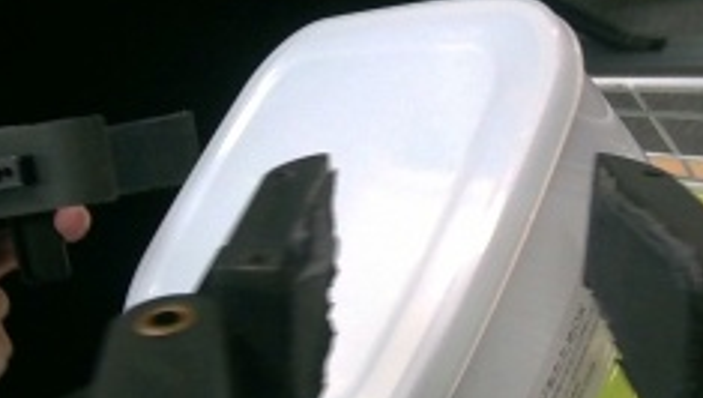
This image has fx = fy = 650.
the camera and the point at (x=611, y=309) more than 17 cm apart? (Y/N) N
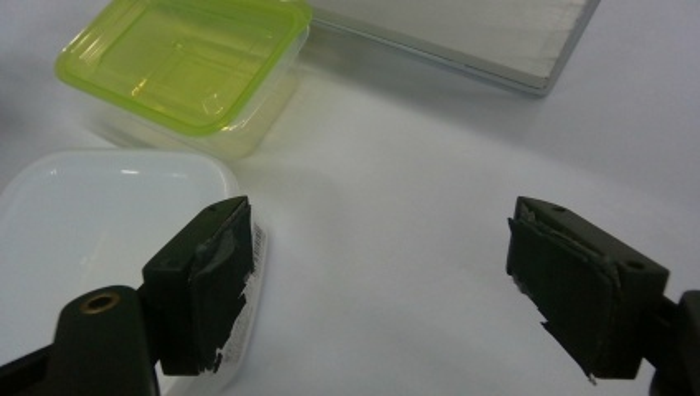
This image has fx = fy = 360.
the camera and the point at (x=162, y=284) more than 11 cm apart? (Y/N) N
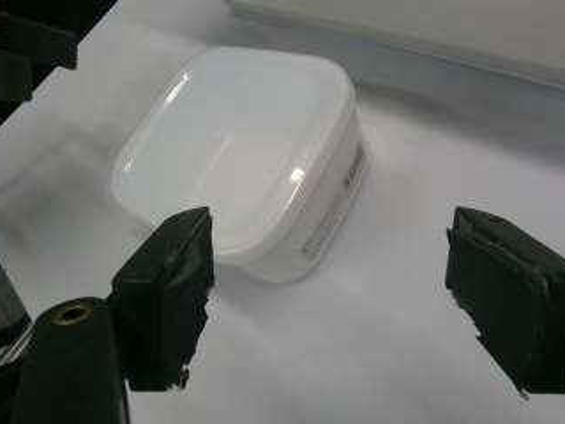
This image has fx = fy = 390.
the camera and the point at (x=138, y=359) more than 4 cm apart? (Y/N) Y
